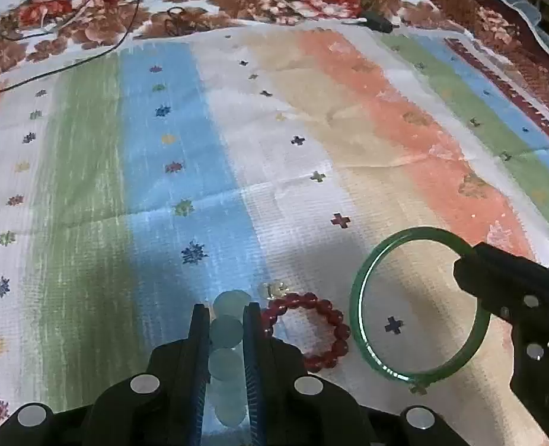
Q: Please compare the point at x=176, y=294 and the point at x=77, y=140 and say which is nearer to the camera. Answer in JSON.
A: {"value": "point at x=176, y=294"}
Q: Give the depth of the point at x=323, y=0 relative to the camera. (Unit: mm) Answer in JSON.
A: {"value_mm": 729}
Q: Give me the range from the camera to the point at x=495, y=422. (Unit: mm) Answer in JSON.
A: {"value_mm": 227}
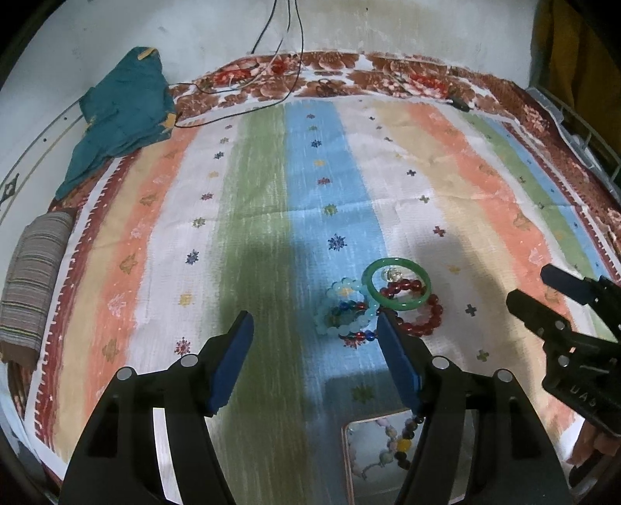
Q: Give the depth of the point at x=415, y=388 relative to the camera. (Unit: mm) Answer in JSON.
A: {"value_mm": 66}
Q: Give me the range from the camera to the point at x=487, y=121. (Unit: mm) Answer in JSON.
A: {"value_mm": 515}
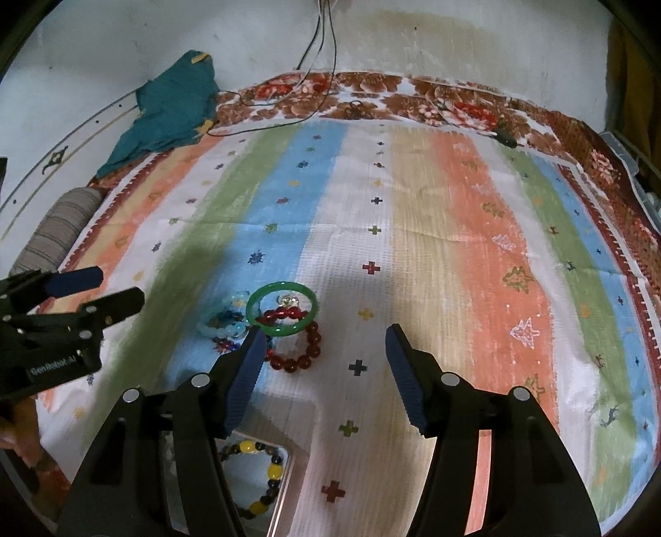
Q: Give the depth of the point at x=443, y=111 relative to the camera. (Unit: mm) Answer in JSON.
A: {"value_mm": 575}
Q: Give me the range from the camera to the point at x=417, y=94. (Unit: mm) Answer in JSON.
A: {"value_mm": 620}
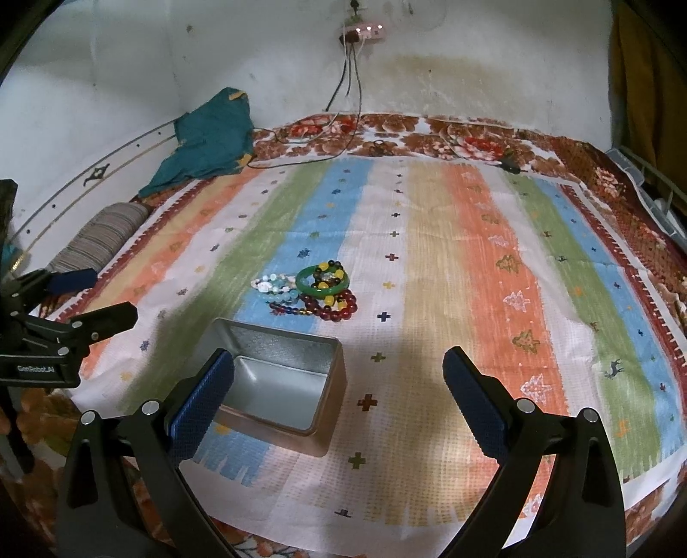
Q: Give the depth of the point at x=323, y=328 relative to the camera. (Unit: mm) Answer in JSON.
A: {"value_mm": 318}
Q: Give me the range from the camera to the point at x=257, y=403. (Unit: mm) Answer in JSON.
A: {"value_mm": 244}
